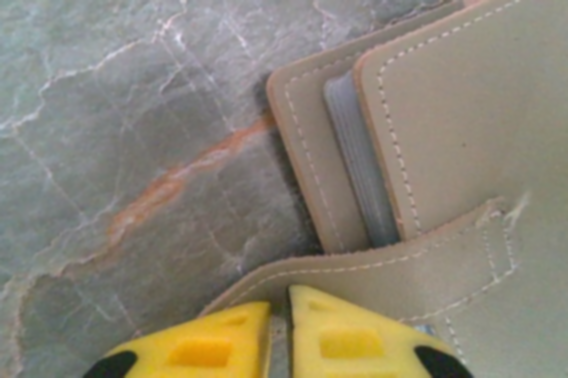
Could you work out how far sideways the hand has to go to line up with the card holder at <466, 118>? Right 4.1 cm
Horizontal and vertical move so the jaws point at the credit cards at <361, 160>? Right 1.9 cm / up 3.7 cm
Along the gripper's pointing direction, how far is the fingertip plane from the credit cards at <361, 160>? ~0.6 cm
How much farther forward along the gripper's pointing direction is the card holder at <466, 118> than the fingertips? ~0.8 cm
